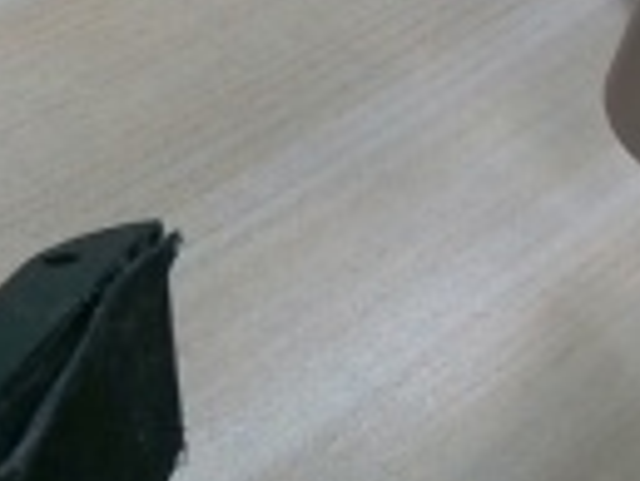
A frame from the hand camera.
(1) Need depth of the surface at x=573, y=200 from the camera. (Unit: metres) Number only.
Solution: 0.15
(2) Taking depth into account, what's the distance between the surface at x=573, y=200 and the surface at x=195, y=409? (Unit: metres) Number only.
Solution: 0.06
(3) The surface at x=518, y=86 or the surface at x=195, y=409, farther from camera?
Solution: surface at x=518, y=86
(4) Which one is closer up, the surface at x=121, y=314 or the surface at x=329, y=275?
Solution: surface at x=121, y=314
